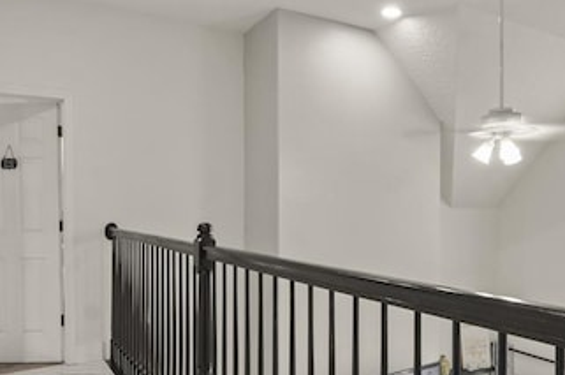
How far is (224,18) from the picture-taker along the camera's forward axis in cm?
473

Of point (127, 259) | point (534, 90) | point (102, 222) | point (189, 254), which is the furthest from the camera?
point (534, 90)

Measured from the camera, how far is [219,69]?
16.2 ft

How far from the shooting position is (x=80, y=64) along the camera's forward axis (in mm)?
4401

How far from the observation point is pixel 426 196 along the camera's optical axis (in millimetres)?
5299

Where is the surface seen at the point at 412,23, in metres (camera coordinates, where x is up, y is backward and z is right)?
(1.36, -4.63, 1.10)

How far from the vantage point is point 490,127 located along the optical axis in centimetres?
354

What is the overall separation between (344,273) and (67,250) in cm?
351

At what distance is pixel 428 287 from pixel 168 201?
12.7ft

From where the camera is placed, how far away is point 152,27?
4697 mm

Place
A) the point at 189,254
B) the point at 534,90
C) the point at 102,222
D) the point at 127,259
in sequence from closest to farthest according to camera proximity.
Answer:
1. the point at 189,254
2. the point at 127,259
3. the point at 102,222
4. the point at 534,90

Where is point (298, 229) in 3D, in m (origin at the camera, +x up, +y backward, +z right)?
(-0.35, -4.55, 0.14)

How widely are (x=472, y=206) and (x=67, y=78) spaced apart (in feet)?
14.0

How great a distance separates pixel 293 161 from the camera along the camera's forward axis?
4536 mm

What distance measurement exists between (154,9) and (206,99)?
2.59ft

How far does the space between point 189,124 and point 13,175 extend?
4.36 ft

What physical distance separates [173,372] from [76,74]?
275cm

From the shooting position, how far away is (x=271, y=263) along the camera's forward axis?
4.63ft

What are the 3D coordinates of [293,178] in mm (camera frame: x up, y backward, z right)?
(66, -4529, 101)

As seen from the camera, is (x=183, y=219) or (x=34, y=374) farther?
(x=183, y=219)

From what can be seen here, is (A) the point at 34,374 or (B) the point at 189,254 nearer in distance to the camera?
(B) the point at 189,254

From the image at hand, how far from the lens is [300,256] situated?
4.55m
